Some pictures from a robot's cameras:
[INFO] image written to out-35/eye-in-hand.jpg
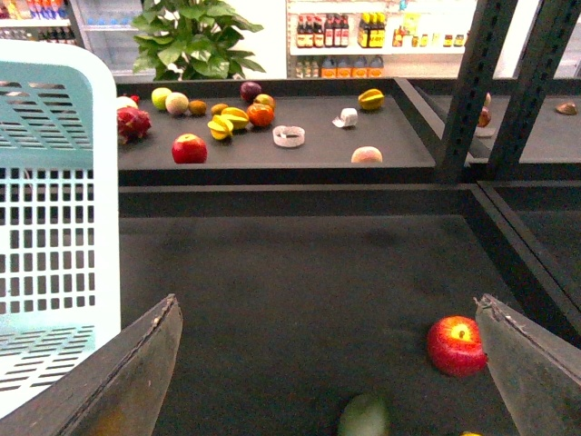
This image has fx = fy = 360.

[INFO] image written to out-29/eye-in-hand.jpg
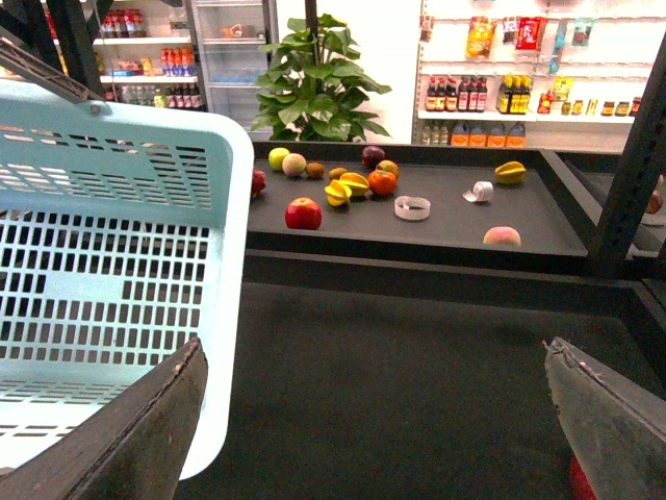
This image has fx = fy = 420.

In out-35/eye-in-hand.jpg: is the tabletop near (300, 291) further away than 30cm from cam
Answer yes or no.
yes
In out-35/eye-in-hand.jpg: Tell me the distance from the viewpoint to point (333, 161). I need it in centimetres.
The camera is 100.2cm from point (333, 161).
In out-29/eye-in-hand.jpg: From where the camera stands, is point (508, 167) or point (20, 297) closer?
point (20, 297)
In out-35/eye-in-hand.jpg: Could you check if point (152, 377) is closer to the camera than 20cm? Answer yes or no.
yes
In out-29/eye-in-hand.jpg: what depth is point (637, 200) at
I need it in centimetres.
I'd say 70.0cm.
